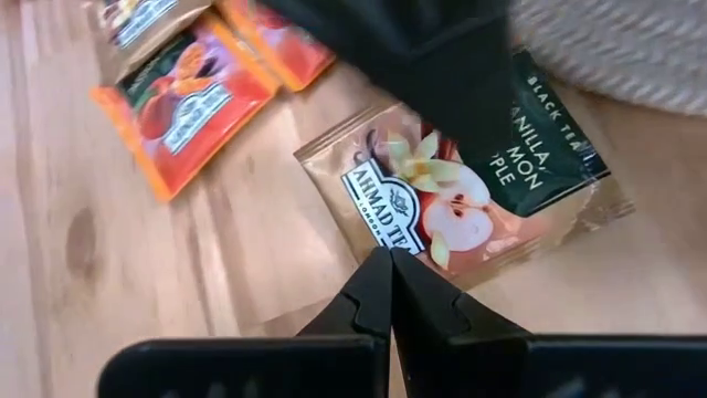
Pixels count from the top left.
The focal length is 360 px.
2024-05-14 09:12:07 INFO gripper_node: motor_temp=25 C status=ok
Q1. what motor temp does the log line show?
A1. the log shows a motor temp of 25 c.

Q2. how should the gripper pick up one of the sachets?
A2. pinch it gently by an edge

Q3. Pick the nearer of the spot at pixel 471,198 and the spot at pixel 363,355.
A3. spot at pixel 363,355

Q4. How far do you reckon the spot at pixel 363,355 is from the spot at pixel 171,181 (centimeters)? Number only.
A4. 13.0

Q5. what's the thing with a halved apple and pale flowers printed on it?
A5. an ahmad tea sachet

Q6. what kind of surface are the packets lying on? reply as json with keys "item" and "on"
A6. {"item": "packets", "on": "wooden surface"}

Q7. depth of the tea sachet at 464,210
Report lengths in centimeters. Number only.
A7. 11.1

